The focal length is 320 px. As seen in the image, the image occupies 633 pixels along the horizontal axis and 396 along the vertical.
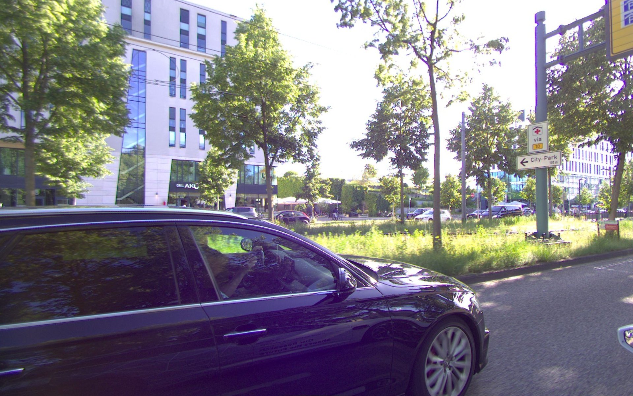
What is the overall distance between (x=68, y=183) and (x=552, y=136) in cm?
2701

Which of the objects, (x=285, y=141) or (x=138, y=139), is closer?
(x=285, y=141)

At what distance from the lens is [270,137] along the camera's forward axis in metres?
17.6

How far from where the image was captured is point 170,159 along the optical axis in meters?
38.1

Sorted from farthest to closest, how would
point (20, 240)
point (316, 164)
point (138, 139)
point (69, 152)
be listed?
1. point (138, 139)
2. point (316, 164)
3. point (69, 152)
4. point (20, 240)

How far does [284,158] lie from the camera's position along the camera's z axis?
57.2 feet

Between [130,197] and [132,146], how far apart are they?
550 centimetres

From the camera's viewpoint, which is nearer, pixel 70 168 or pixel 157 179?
pixel 70 168

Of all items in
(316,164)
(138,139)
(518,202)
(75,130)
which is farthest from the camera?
(518,202)

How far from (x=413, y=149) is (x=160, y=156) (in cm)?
2922

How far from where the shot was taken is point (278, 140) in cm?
1732

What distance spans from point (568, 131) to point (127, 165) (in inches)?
1526

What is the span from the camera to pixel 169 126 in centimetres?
3794

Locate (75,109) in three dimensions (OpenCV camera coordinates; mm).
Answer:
(-11617, -4155, 15507)

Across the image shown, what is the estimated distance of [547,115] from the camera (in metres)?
12.7

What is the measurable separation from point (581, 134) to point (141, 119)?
42197 millimetres

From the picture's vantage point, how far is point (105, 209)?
3463 centimetres

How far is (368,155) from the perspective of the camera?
20251mm

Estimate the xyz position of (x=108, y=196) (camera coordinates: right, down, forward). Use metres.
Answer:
(-22.53, -0.38, 34.78)

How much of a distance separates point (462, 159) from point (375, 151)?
33.5 ft

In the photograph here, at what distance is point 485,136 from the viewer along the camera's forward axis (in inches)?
1072

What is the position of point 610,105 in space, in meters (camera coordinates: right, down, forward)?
(9.37, -2.93, 10.44)

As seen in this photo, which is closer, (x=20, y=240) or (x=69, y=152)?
(x=20, y=240)
